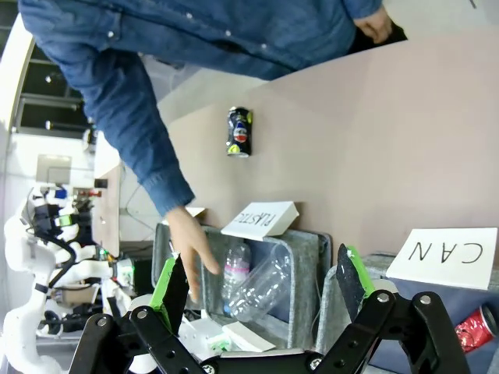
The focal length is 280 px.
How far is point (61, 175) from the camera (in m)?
4.67
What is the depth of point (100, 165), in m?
2.12
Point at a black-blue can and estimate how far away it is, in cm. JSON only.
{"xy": [239, 132], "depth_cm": 63.4}
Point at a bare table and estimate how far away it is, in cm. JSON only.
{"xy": [374, 117], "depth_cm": 41.8}
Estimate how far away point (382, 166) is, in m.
0.41
